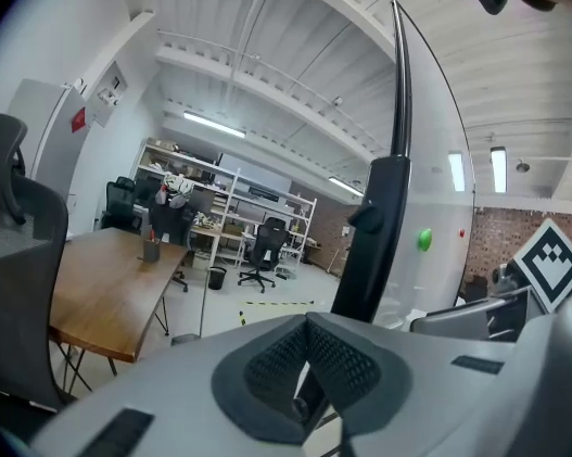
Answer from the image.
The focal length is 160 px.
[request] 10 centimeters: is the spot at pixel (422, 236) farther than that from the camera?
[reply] yes
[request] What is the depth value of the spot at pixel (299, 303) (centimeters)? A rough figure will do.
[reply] 283 centimeters
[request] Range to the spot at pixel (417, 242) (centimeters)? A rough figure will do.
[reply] 19 centimeters
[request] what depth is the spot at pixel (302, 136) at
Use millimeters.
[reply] 3598 millimeters
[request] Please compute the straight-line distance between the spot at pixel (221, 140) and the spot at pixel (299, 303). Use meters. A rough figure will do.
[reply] 4.54 meters
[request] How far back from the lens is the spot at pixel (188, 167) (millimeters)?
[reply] 3687 millimeters
